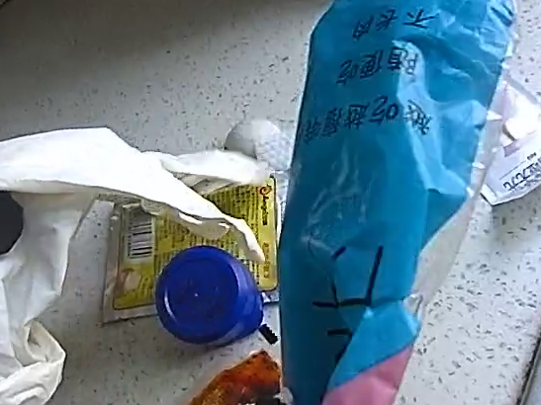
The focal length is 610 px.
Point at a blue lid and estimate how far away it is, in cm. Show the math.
Position in the image: (205, 295)
Endpoints: (182, 251), (227, 342)
Apparent size = √((227 - 182)² + (342 - 251)²) = 102 px
Physical size ≈ 4.4 cm
Depth = focal length × physical size / apparent size = 610 × 4.4 / 102 = 26.3 cm
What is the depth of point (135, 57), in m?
0.374
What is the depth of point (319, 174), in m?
0.098
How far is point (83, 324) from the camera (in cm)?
28.9
